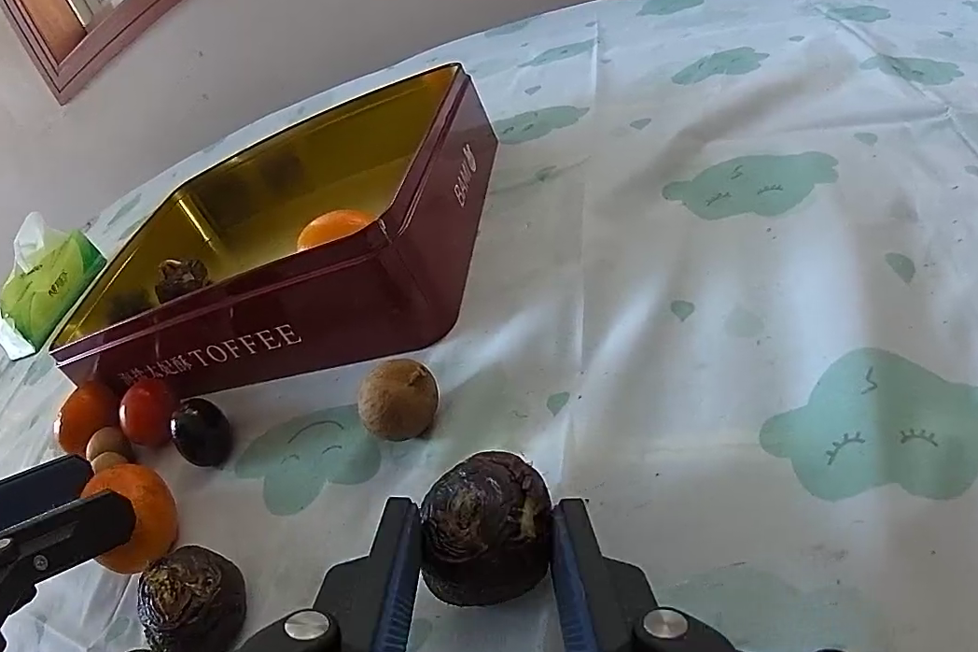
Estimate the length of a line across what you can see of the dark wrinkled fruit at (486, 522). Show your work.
Physical span ≈ 3.4 cm
Edge pixels: (486, 452), (486, 604)
Span in the image = 604 − 452 = 152 px
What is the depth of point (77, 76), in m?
0.73
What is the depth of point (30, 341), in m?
0.44
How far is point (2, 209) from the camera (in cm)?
104.4
